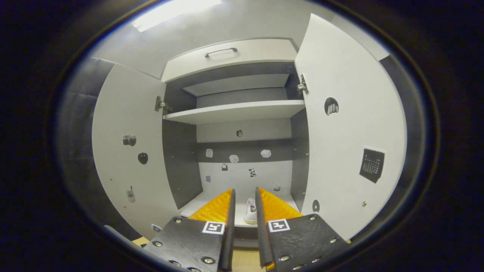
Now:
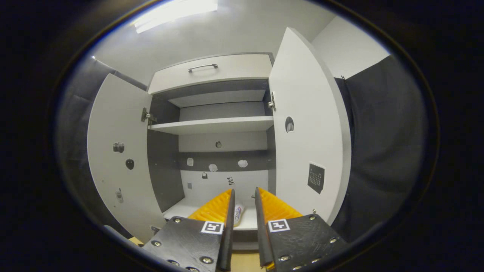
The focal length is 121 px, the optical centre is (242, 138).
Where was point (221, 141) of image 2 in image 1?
[242, 130]
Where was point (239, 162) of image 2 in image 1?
[262, 152]
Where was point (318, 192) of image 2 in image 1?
[374, 181]
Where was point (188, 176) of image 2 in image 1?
[206, 168]
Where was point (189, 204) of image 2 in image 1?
[206, 198]
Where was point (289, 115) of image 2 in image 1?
[331, 95]
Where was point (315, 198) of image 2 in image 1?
[366, 189]
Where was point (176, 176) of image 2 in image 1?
[194, 169]
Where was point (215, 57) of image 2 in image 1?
[232, 42]
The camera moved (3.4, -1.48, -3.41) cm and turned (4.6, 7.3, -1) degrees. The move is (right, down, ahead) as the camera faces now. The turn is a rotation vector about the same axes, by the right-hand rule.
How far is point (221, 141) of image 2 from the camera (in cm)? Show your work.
Same point in image 1: (242, 130)
Lens distortion: small
Without the rotation = (242, 130) rotated by (-4.6, -7.3, 1) degrees = (227, 140)
Parallax in x = 227 − 221 = 6 px, too small to triangulate
Depth by eye ≈ 60.1 cm
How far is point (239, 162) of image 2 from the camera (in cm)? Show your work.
Same point in image 1: (262, 152)
Lens distortion: small
Without the rotation = (262, 152) rotated by (-4.6, -7.3, 1) degrees = (246, 162)
Parallax in x = 246 − 239 = 7 px, too small to triangulate
Depth by eye ≈ 58.6 cm
